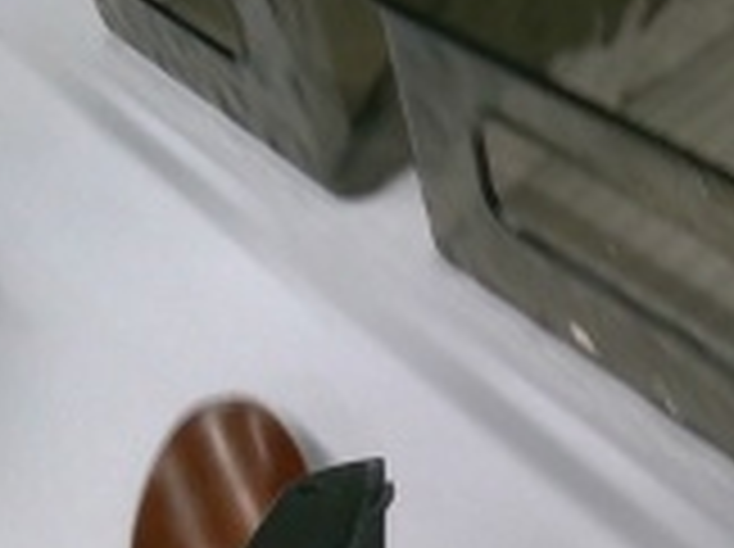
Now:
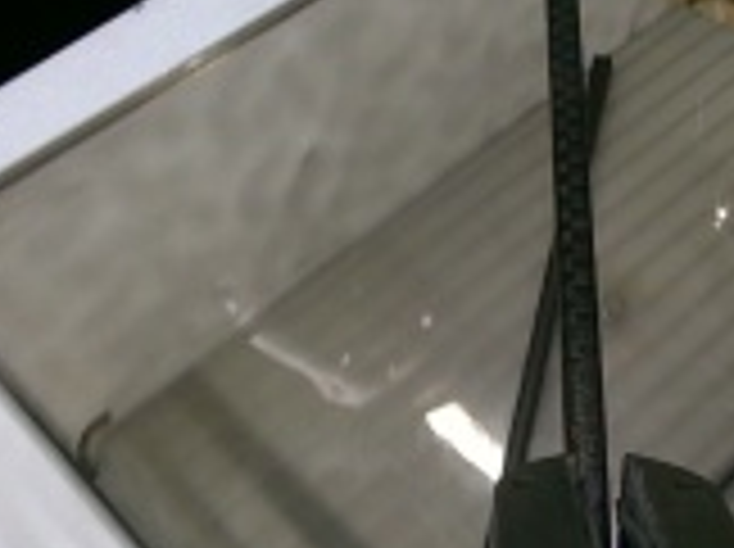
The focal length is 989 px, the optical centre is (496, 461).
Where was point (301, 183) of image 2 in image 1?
out of view
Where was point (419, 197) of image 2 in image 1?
out of view
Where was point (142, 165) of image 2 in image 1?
out of view
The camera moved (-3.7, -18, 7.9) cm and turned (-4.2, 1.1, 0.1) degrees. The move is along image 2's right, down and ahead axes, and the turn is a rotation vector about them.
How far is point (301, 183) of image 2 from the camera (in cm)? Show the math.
Same point in image 1: out of view, so can't triangulate
Depth ≈ 26.1 cm
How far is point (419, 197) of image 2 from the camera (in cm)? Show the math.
Same point in image 1: out of view, so can't triangulate
Depth ≈ 29.2 cm
